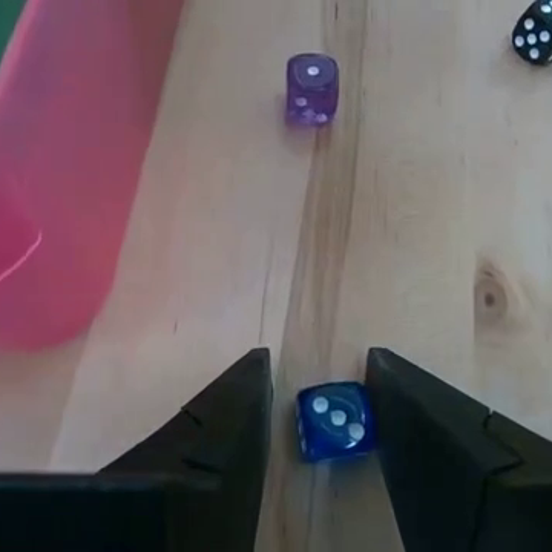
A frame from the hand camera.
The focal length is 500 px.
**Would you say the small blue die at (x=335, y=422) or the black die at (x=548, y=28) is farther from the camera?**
It's the black die.

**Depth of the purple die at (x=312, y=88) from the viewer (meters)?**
The purple die at (x=312, y=88) sits about 0.125 meters away.

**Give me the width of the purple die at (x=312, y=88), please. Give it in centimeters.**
Close to 1.3 centimeters.

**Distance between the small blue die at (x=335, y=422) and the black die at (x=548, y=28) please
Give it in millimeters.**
My estimate is 125 millimeters.

